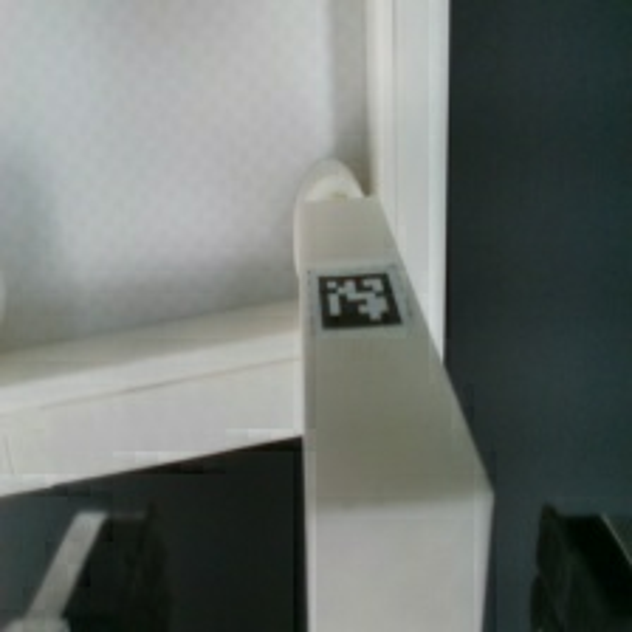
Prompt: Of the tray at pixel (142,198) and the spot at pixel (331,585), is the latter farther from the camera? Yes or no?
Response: No

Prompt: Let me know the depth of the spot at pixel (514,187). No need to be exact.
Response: 22 cm

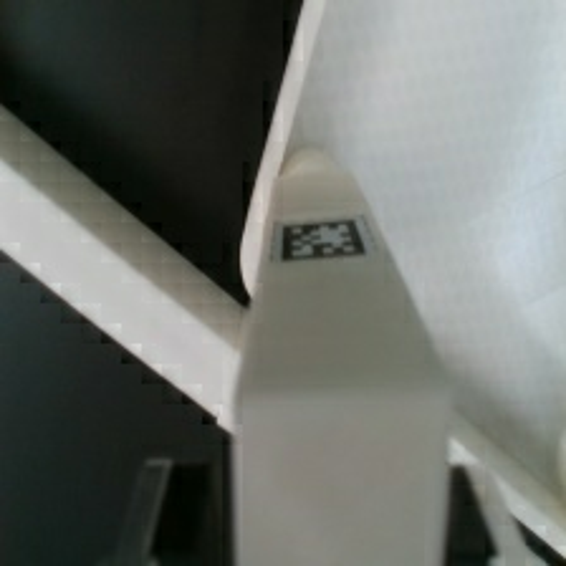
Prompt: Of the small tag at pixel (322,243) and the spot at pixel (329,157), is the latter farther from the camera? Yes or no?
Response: Yes

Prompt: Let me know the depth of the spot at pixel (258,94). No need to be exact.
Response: 18 cm

